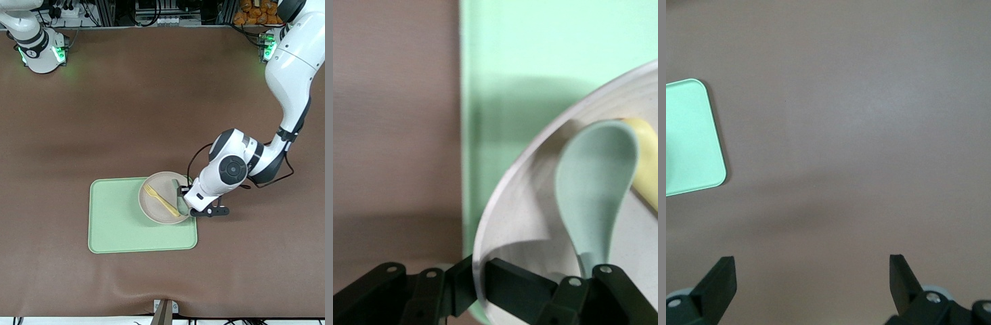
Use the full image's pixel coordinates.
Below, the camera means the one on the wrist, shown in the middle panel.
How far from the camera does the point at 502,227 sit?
0.442 ft

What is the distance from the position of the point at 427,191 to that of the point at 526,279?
0.297 feet

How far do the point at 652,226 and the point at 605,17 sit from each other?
5.33 inches

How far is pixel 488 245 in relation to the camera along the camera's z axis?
0.416ft

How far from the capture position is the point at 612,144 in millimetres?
121

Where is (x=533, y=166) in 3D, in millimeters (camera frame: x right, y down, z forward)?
(19, 2, 131)

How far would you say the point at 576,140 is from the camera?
0.392ft

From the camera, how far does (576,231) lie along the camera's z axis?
0.128m

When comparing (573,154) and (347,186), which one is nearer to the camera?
(573,154)

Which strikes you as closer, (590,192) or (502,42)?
(590,192)

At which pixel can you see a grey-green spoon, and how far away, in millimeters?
(593, 189), 128 millimeters

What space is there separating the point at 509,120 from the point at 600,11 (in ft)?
0.293

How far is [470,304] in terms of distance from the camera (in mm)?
94

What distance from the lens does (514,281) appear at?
0.112 meters

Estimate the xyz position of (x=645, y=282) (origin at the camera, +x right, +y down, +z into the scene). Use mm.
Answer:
(96, 77, 162)

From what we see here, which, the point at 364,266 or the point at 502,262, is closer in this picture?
the point at 502,262

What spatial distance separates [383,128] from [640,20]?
0.585 ft

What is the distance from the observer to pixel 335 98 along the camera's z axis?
15.4 centimetres
